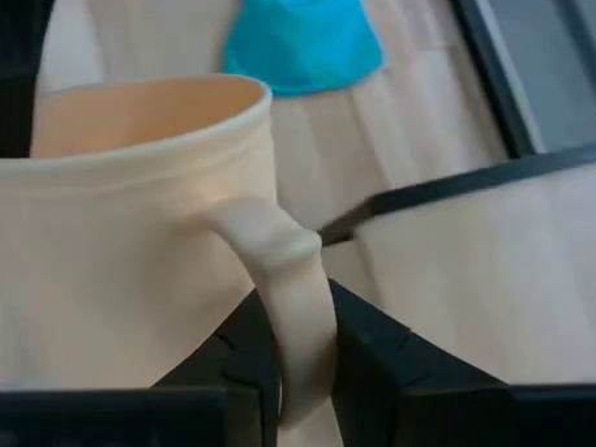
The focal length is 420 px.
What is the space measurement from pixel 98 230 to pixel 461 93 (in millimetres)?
429

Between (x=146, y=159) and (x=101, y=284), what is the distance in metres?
0.033

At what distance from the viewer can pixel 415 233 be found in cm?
24.5

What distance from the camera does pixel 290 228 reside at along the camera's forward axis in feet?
0.257

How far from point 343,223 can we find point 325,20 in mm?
235

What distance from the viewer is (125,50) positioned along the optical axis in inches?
15.11

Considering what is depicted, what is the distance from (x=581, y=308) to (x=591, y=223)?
52 mm

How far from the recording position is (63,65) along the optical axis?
14.58 inches

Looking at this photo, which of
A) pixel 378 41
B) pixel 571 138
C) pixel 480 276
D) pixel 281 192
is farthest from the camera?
pixel 571 138

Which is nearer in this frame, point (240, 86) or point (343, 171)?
point (240, 86)

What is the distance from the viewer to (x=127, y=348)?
104 mm

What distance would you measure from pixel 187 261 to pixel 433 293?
0.591 ft

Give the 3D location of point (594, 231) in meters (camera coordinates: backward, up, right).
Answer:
(-0.266, -0.005, 0.176)

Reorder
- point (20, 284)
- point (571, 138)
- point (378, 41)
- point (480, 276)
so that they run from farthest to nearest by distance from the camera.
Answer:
1. point (571, 138)
2. point (378, 41)
3. point (480, 276)
4. point (20, 284)

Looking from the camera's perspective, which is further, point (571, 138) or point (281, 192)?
point (571, 138)

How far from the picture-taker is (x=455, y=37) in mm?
449

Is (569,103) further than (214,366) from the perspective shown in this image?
Yes

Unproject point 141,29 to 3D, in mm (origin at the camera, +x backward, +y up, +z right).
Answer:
(-390, 183, -148)

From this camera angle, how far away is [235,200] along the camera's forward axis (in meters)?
0.088

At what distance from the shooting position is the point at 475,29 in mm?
443

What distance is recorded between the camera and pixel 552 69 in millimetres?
1488

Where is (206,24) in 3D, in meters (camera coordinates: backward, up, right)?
(-0.403, 0.192, -0.088)

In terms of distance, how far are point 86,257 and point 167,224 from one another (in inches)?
0.76
